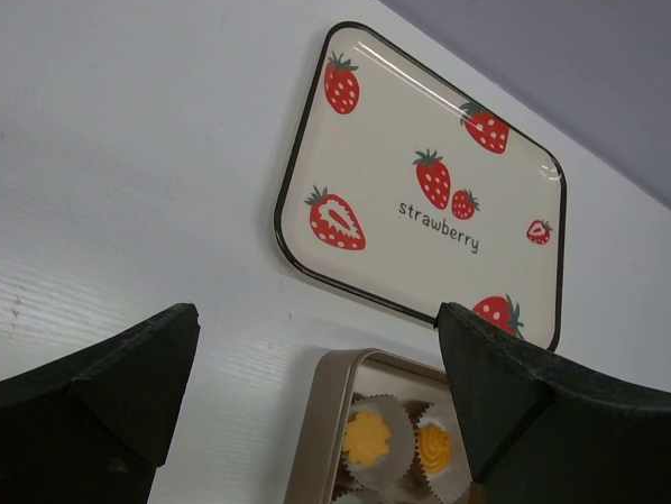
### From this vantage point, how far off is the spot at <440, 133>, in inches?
18.6 in

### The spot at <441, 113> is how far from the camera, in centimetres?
48.0 cm

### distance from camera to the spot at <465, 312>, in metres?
0.129 m

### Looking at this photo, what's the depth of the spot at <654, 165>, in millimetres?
637 mm

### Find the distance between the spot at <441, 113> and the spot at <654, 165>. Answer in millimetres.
384 mm

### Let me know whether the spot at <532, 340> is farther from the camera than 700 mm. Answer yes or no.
No

